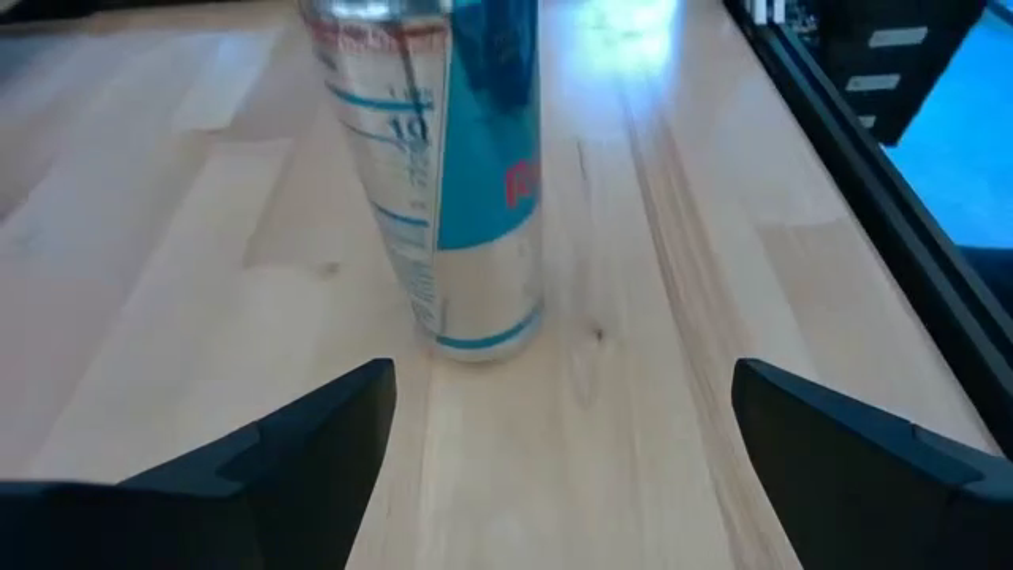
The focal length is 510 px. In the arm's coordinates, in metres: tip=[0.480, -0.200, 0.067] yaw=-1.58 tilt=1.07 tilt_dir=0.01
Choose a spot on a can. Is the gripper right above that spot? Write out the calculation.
Can: at (431, 167)
Where the gripper would land: (552, 497)
Gap right in the picture ≈ -0.029 m
Gap up in the picture ≈ 0.050 m
Picture right, in the arm's axes = (cos(yaw), sin(yaw)) = (cos(-1.58), sin(-1.58)) = (-0.009, -1.000)
Picture up, in the arm's axes = (-sin(yaw), cos(yaw)) = (1.000, -0.009)
Move = gap right × picture right + gap up × picture up = -0.029 × (-0.009, -1.000) + 0.050 × (1.000, -0.009) = (0.050, 0.029) m
Target = tip + move = (0.480, -0.200) + (0.050, 0.029) = (0.530, -0.171) m
Length of the move = √(0.050² + 0.029²) = 0.058 m
Lined up (within 0.02 m)? 0.058 ≥ 0.02, so no
